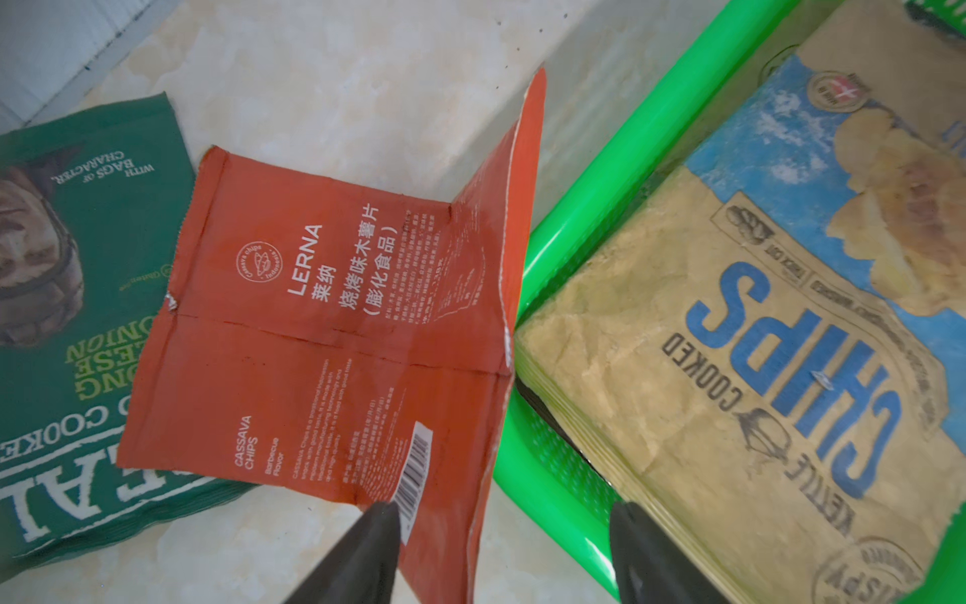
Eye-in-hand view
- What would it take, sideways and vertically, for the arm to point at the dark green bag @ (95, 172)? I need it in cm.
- 26.1 cm to the left / 6.8 cm up
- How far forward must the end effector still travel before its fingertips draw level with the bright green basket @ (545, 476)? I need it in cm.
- 4.2 cm
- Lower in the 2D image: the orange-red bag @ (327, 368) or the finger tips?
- the finger tips
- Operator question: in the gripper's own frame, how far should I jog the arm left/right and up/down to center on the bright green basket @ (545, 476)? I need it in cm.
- 2.3 cm to the right / 3.9 cm down
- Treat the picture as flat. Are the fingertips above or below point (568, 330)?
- below
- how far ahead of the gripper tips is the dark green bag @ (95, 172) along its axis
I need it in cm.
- 17.6 cm
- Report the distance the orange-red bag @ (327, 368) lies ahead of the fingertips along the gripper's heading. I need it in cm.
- 11.9 cm
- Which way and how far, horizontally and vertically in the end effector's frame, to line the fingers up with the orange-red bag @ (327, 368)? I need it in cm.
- 10.8 cm to the left / 3.8 cm down
